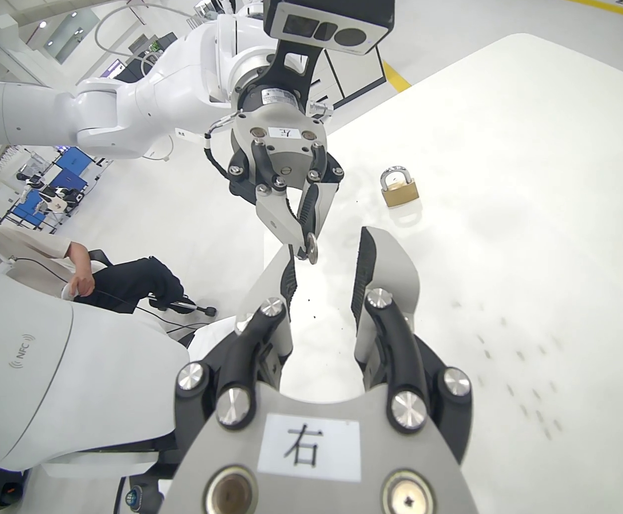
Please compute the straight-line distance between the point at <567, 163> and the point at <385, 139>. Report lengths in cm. About 25.4 centimetres.
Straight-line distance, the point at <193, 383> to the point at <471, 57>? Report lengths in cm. Roughly 61.8 centimetres in a straight line.
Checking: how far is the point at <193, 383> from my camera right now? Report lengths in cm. The camera is 6.9 centimetres from the point at <193, 383>.
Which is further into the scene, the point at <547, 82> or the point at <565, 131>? The point at <547, 82> lies farther out.
